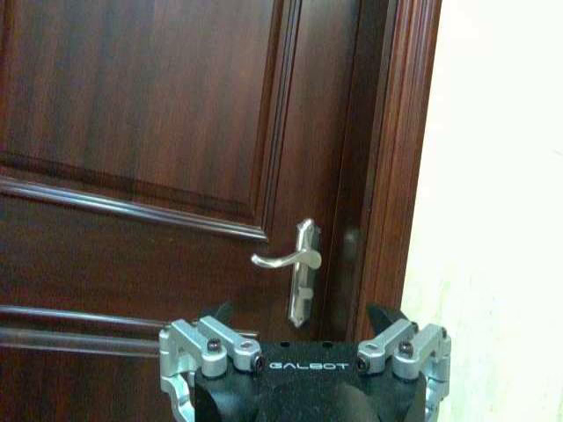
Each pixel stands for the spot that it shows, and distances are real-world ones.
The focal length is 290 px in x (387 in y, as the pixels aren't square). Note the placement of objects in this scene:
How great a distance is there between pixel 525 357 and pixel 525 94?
36.8cm

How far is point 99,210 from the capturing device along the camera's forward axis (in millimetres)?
448

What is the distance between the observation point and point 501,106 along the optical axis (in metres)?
0.507

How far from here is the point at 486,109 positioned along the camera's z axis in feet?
1.641

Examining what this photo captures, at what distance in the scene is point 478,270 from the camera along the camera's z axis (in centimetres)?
51.0

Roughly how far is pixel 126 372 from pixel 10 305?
0.595 ft

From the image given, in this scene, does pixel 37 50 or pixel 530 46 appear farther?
pixel 530 46

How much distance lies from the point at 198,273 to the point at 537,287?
2.064ft

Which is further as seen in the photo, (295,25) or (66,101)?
(295,25)

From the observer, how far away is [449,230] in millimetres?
492

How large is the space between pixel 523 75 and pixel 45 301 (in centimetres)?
85.0

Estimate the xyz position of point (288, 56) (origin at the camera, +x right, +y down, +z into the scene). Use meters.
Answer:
(0.002, -0.211, 0.517)

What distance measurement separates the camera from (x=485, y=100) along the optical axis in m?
0.498

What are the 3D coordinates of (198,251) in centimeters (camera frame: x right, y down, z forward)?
(-15.2, 5.0, 48.7)

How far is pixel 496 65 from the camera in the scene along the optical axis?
0.501 metres

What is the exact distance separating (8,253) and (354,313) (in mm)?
528

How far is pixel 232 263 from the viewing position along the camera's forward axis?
0.502 meters

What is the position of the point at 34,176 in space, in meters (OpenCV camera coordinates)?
(-0.381, -0.041, 0.428)

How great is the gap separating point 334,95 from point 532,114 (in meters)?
0.359

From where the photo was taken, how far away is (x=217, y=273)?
0.497 m

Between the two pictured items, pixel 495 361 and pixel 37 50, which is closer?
pixel 37 50
